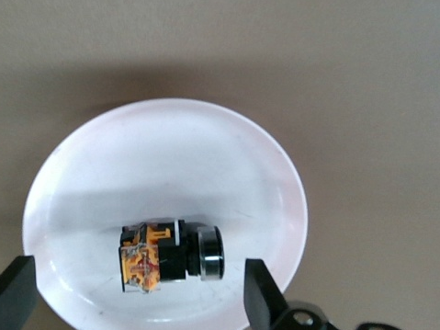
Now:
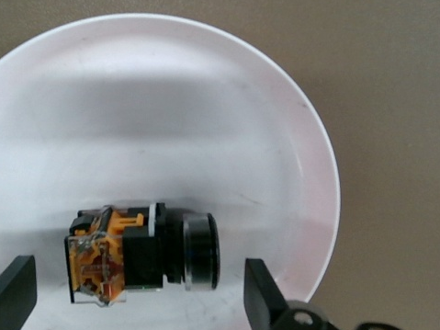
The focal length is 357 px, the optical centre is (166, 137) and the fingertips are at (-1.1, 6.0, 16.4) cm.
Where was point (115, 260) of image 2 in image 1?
[152, 262]
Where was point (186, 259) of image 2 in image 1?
[201, 259]
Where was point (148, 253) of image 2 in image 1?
[175, 256]
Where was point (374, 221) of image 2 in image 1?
[334, 225]
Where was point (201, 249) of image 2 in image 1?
[211, 252]
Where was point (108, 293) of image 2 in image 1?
[148, 284]
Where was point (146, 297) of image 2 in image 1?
[174, 286]
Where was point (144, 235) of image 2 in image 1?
[172, 245]
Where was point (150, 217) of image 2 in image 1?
[175, 231]
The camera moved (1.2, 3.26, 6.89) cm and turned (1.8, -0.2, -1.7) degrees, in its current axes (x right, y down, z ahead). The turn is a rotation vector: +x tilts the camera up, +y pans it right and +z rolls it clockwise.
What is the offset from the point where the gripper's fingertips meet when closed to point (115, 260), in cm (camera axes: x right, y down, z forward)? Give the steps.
Same point in image 1: (152, 262)
Lens distortion: small
Corrected for the turn = (152, 262) rotated by (-1.8, 0.2, 1.7) degrees = (149, 274)
Disparity in x = 149 − 115 = 34 px
Pixels from centre = 149 − 166 = -17 px
Depth = (focal length × move right − pixels from centre × move ahead) ÷ disparity = (357 × 1.2 − (-17) × 6.89) ÷ 34 = (428.4 − (-117.13)) ÷ 34 = 545.53 ÷ 34 = 16.0 cm
Right of the camera = (x − centre x) × depth ÷ focal length = (115 − 166) × 16.0 ÷ 357 = -2.3 cm
Down from the camera = (y − centre y) × depth ÷ focal length = (260 − 137) × 16.0 ÷ 357 = 5.5 cm
From the fingertips = (right, down, depth) − fingertips = (-2.3, 5.5, 16.0) − (-1.1, 6.0, 16.4) = (-1.2, -0.5, -0.4) cm
Between the fingers? yes
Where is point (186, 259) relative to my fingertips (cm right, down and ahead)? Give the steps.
Same point in image 1: (201, 259)
Lens distortion: small
Corrected for the turn = (201, 259) rotated by (-1.8, 0.2, 1.7) degrees = (199, 273)
Disparity in y = 273 − 259 = 14 px
Pixels from centre = 273 − 137 = 136 px
Depth = (focal length × move down − pixels from centre × move ahead) ÷ disparity = (357 × 3.26 − 136 × 6.89) ÷ 14 = (1163.82 − 937.04) ÷ 14 = 226.78 ÷ 14 = 16.2 cm
Right of the camera = (x − centre x) × depth ÷ focal length = (186 − 166) × 16.2 ÷ 357 = 0.9 cm
Down from the camera = (y − centre y) × depth ÷ focal length = (259 − 137) × 16.2 ÷ 357 = 5.5 cm
From the fingertips = (right, down, depth) − fingertips = (0.9, 5.5, 16.2) − (-1.1, 6.0, 16.4) = (2.0, -0.5, -0.2) cm
Between the fingers? yes
